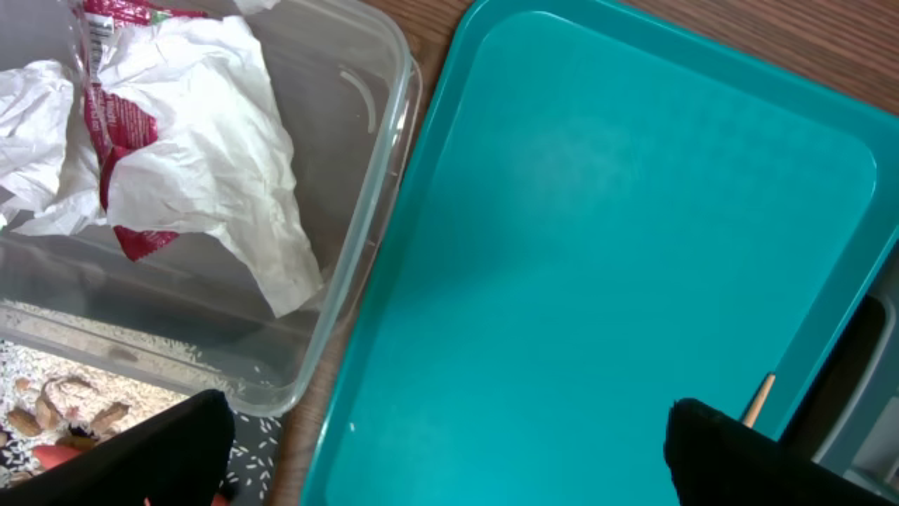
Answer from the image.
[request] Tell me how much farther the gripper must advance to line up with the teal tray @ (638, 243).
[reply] 20.2cm along the approach axis.
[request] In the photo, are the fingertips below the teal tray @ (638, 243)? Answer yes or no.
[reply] Yes.
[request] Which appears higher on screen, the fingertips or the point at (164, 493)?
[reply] The fingertips are higher in the camera image.
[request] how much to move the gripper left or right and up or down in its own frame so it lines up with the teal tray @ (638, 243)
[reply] Move the gripper 12.4cm right and 5.4cm down.
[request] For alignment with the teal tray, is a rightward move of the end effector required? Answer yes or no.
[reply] Yes
